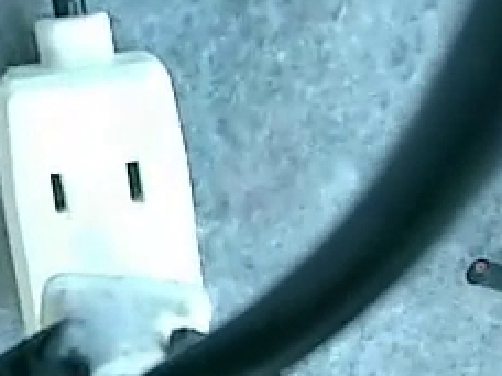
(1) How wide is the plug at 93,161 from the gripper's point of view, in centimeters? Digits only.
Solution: 2.9
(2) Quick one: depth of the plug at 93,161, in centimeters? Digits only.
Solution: 15.3
